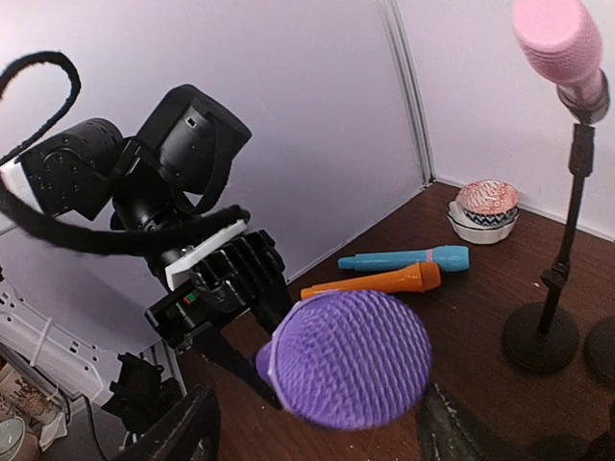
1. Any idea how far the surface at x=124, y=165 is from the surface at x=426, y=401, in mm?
approximately 227 mm
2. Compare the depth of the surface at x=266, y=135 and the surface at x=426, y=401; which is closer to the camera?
the surface at x=426, y=401
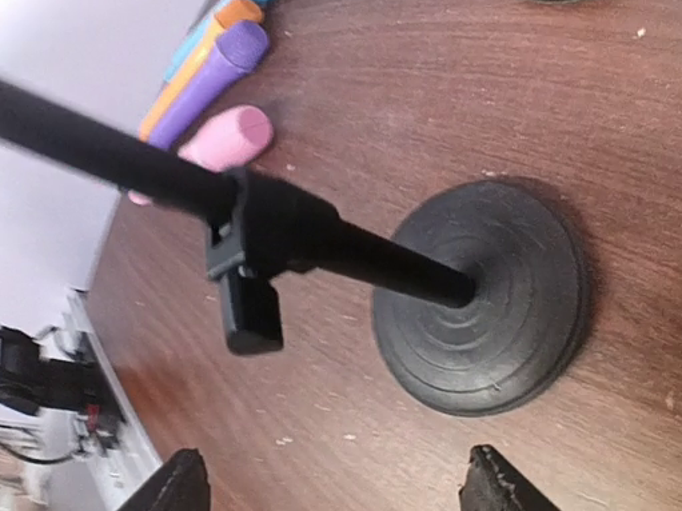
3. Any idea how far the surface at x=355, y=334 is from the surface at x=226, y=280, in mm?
approximately 167 mm
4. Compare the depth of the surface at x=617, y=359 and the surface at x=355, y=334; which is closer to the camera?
the surface at x=617, y=359
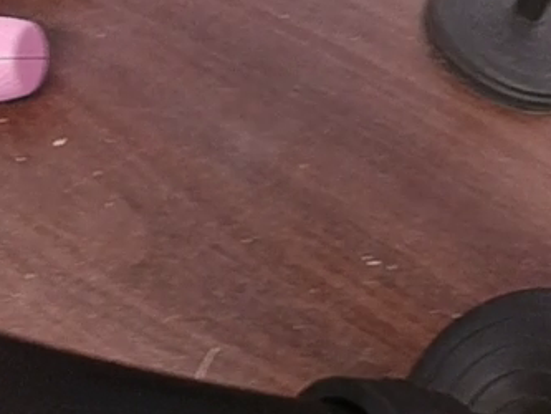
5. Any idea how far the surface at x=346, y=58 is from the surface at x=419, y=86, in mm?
approximately 41 mm
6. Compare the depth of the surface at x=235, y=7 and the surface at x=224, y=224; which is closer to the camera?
the surface at x=224, y=224
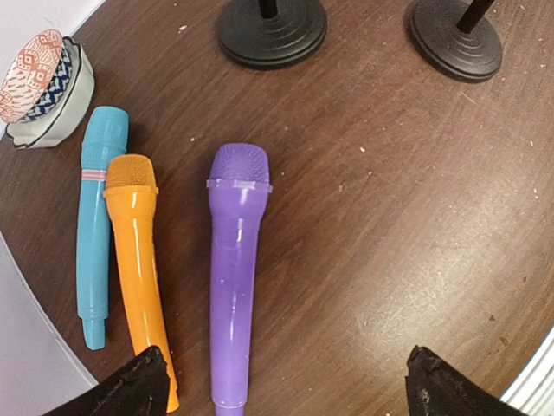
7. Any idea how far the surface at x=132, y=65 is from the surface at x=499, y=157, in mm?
approximately 399 mm
